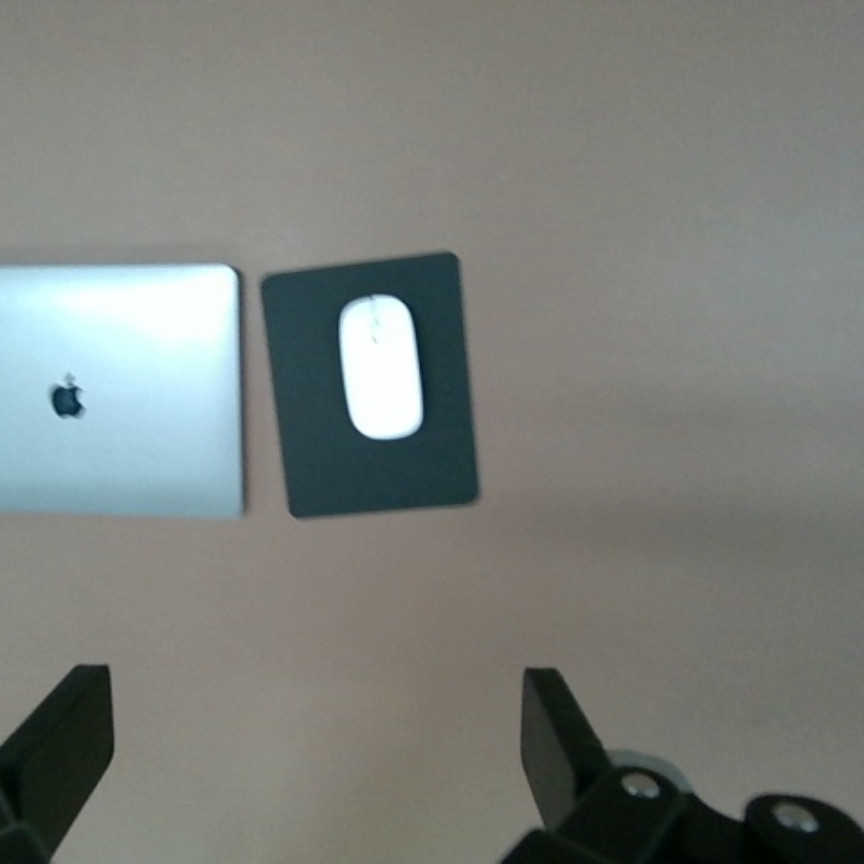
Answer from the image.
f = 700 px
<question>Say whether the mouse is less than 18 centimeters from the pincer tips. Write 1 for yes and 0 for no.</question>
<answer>0</answer>
